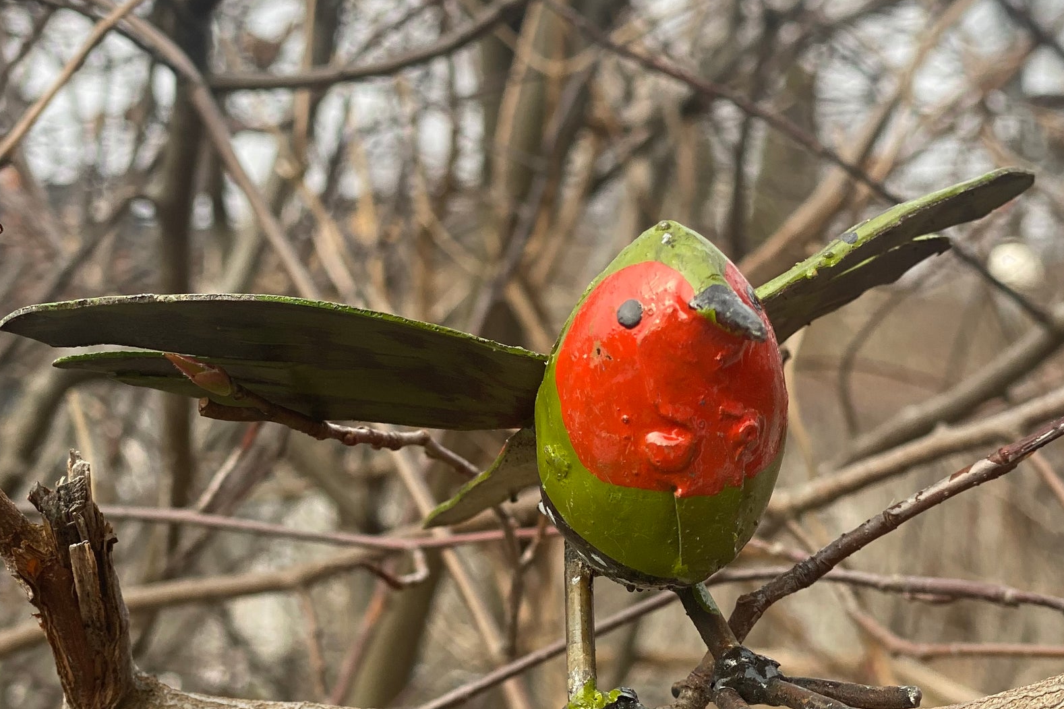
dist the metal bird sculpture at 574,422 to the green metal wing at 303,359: 2.4 in
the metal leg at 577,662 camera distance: 14.6 in
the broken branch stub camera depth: 14.2 in
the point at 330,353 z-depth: 14.1 in
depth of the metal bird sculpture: 14.0 in
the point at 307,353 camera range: 14.1 in
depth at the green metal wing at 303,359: 14.2 in
